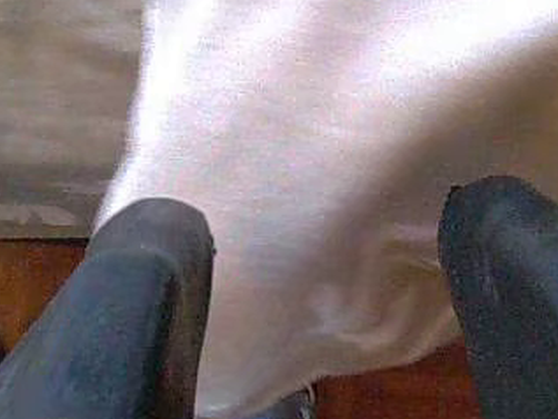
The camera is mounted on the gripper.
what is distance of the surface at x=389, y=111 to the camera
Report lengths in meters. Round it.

The surface at x=389, y=111 sits 0.11 m from the camera.

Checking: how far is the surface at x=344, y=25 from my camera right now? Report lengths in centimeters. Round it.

The depth of the surface at x=344, y=25 is 11 cm.

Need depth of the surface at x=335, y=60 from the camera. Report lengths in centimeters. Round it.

The surface at x=335, y=60 sits 11 cm from the camera.

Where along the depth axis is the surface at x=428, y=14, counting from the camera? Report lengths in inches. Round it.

In camera coordinates, the surface at x=428, y=14 has a depth of 4 in.

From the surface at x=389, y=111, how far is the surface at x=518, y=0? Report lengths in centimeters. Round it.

The Euclidean distance from the surface at x=389, y=111 to the surface at x=518, y=0 measures 2 cm.

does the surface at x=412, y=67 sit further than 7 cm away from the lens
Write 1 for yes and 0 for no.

1

